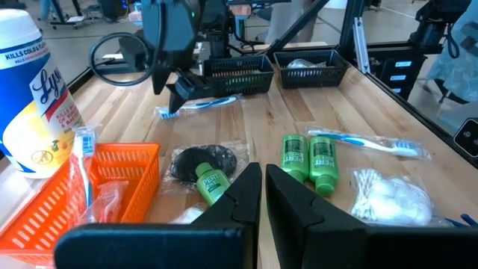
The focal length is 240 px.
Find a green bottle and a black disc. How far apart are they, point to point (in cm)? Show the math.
Green bottle: pixel (294, 165), depth ≈ 32.9 cm
Black disc: pixel (214, 154), depth ≈ 36.5 cm
Offset across the image ≈ 11.3 cm
Depth offset = 36.5 - 32.9 = 3.6 cm
Distance = √(offset across the image² + depth offset²) = √(11.3² + 3.6²) = 11.9 cm
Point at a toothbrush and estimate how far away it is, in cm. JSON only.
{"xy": [404, 148], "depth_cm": 35.7}
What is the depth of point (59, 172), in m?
0.285
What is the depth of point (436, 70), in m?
2.086
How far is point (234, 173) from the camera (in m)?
0.350
